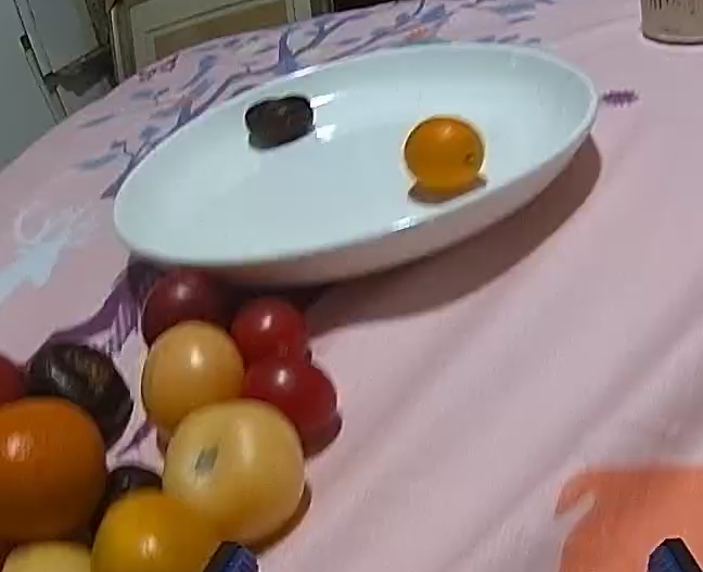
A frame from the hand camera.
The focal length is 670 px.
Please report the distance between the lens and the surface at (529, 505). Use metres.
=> 0.157 meters
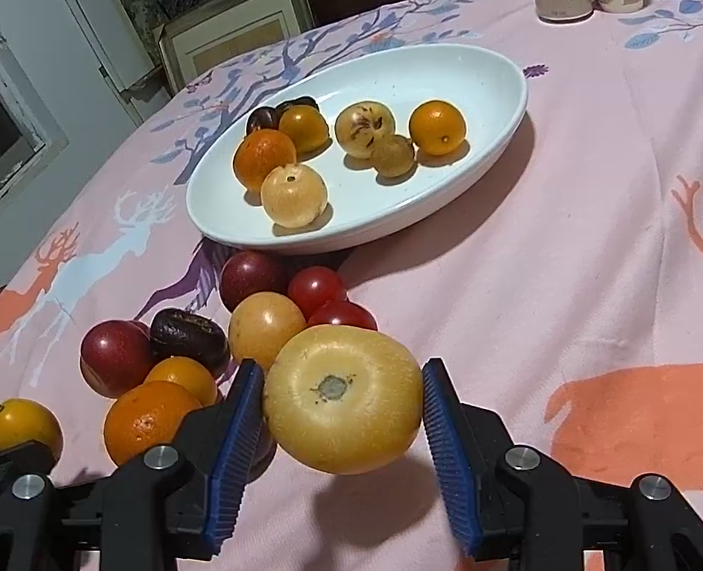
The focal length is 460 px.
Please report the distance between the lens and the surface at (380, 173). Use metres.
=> 0.281 meters
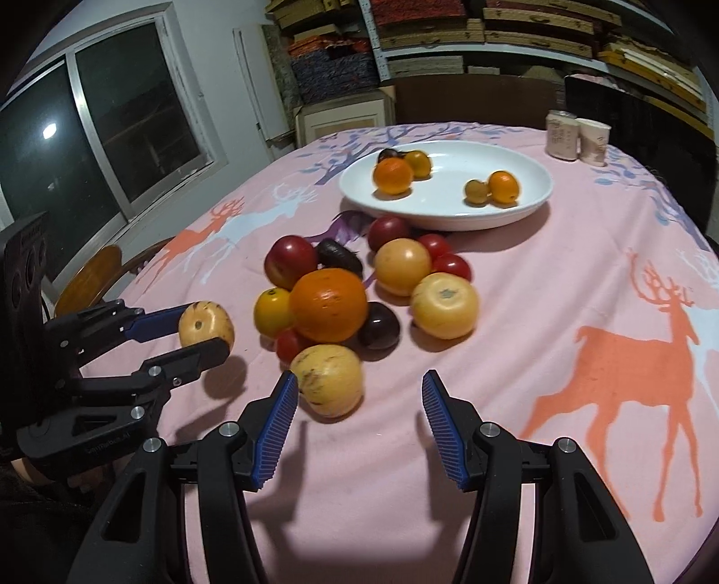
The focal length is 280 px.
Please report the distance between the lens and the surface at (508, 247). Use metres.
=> 0.218 meters
